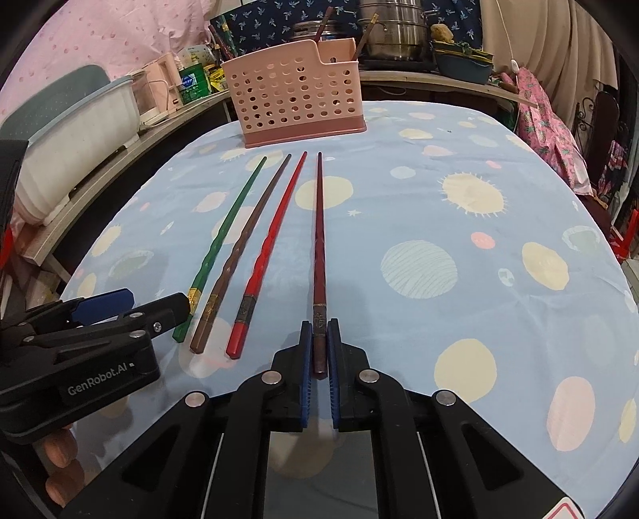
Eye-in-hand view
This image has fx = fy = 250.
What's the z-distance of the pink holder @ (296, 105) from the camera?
~0.281 meters
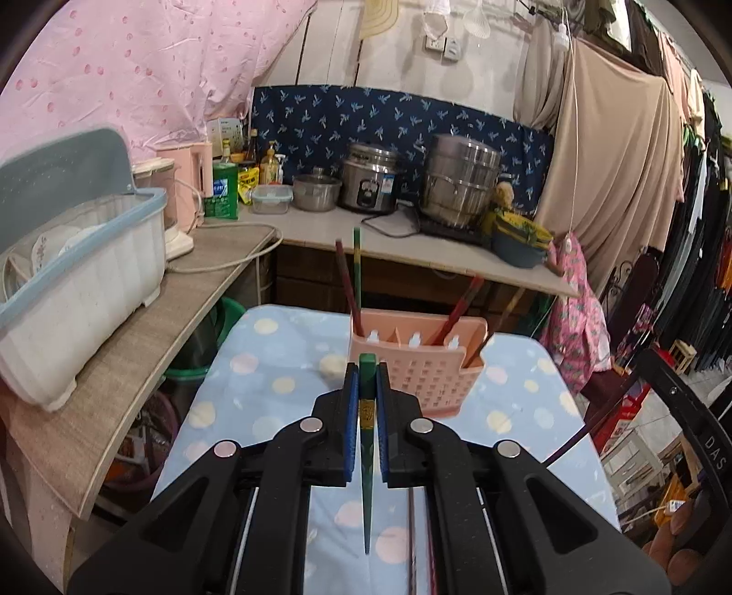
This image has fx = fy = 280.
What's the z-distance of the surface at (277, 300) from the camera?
~1.010 meters
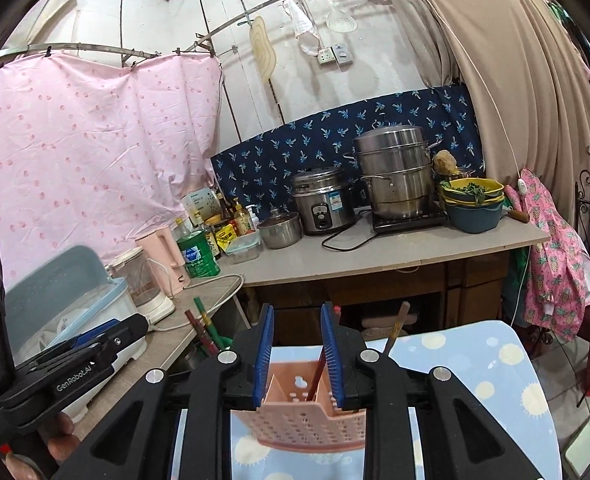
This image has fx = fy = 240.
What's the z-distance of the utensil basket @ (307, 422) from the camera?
~0.216 meters
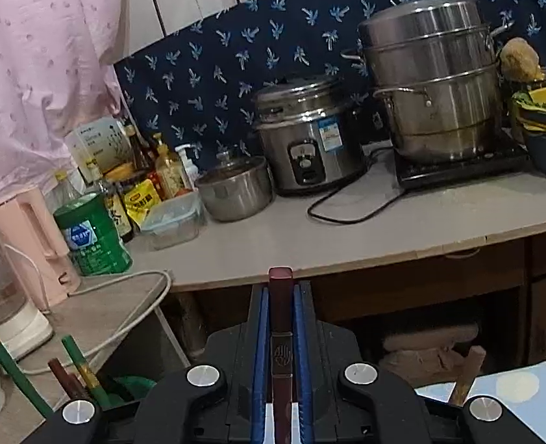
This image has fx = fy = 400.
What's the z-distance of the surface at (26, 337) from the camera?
~0.587 meters
